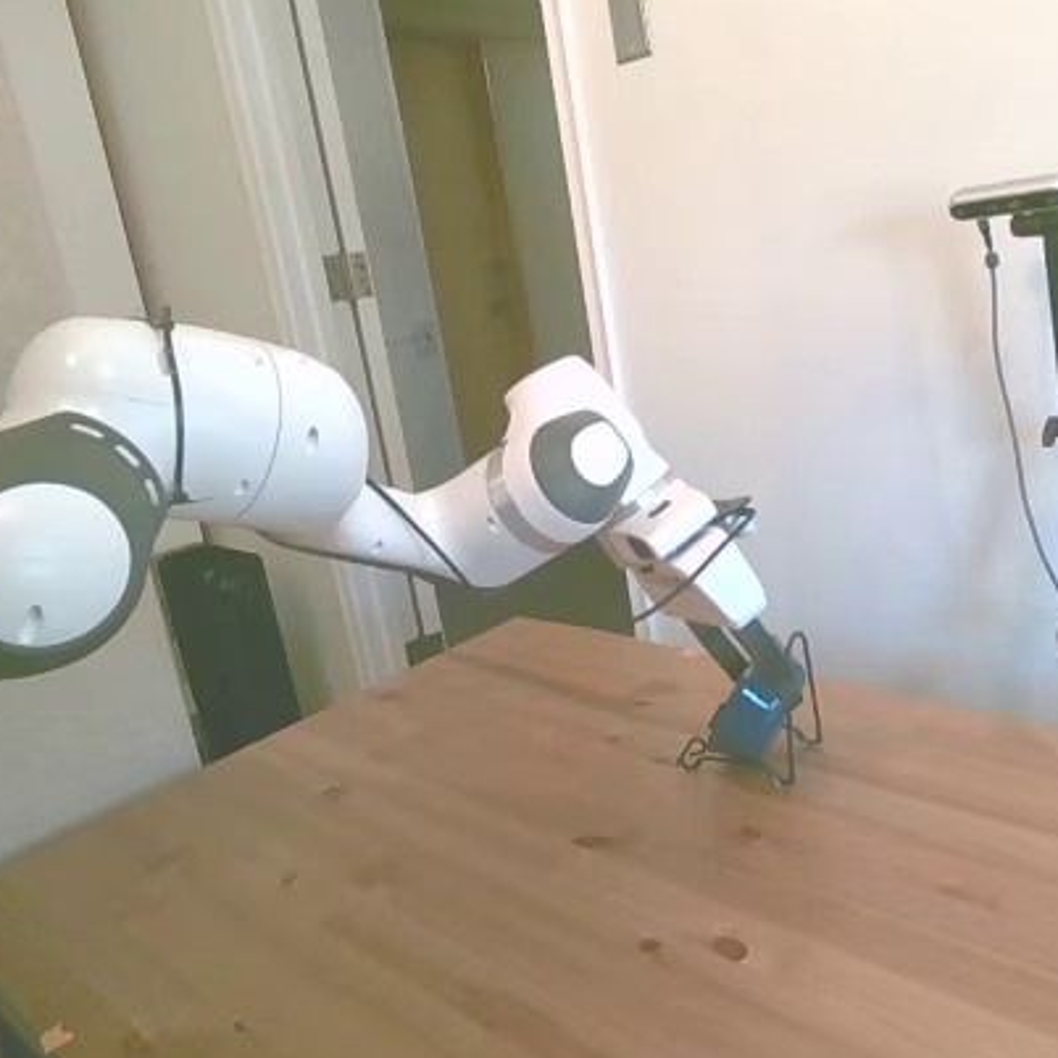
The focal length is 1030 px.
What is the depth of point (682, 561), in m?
0.800
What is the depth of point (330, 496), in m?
0.605
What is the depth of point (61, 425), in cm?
46.3
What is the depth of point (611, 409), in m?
0.843
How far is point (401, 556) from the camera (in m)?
0.763
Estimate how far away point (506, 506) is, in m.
0.760
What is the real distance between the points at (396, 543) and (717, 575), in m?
0.243
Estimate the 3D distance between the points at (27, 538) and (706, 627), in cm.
60.7
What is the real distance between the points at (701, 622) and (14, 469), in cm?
60.7
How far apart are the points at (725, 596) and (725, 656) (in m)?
0.162
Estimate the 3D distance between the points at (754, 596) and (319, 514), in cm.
34.0
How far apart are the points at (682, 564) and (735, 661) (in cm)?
18.6
